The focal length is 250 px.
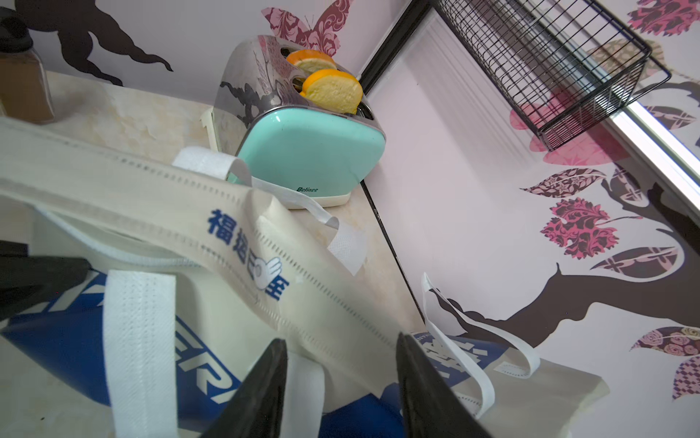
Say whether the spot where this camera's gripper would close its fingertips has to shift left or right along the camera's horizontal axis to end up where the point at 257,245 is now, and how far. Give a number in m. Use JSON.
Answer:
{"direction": "left", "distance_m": 0.036}

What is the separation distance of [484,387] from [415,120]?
49.9cm

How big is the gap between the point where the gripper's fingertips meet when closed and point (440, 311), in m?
0.514

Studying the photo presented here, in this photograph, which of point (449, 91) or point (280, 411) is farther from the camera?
point (449, 91)

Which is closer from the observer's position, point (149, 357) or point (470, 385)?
point (149, 357)

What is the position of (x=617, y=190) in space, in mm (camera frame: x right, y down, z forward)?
(388, -25, 345)

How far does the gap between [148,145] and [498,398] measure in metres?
0.500

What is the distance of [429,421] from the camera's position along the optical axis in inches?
2.55

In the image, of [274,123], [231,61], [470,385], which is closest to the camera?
[470,385]

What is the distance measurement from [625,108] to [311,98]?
16.08 inches

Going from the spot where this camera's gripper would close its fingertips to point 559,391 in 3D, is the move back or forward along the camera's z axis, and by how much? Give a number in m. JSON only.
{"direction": "forward", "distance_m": 0.109}

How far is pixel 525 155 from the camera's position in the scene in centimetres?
41.8

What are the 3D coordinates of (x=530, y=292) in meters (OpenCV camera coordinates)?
(0.327, 0.133, 0.424)

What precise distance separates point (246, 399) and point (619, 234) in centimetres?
50.4

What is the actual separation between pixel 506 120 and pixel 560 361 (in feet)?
1.259

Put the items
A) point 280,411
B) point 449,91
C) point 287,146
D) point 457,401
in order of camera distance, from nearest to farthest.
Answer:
point 457,401 → point 280,411 → point 287,146 → point 449,91

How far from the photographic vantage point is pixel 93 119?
13.27 inches

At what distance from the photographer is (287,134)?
0.996 feet

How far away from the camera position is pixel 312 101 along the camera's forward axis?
33.5 centimetres

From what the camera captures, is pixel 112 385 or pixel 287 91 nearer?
pixel 112 385

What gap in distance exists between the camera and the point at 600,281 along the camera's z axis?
0.362 m

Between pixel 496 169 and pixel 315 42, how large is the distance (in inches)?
16.65

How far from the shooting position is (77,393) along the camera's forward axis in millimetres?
220

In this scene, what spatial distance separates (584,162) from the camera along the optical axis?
0.366m

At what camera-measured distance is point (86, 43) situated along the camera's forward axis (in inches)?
14.57

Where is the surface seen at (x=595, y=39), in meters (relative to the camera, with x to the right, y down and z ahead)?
(0.350, -0.219, 0.338)

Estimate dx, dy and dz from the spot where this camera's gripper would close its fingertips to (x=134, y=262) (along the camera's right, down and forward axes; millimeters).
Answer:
(-82, -31, 1)
